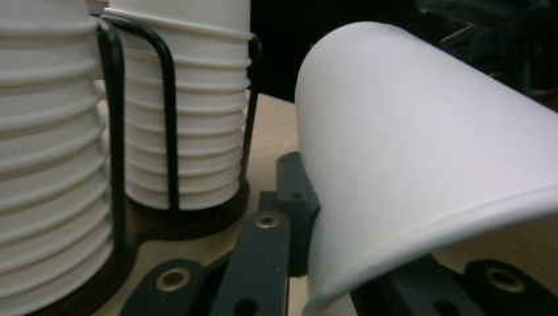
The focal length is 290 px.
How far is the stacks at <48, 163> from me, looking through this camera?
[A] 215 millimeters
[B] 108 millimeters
[B]
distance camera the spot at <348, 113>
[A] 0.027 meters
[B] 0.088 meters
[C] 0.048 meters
[B]
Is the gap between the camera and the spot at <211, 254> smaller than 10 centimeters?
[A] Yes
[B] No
[B]
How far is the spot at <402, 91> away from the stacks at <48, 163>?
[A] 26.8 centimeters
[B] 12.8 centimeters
[B]
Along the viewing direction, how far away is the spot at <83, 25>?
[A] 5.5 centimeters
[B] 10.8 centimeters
[B]
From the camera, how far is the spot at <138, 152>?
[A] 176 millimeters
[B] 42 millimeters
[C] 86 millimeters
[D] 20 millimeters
[A]
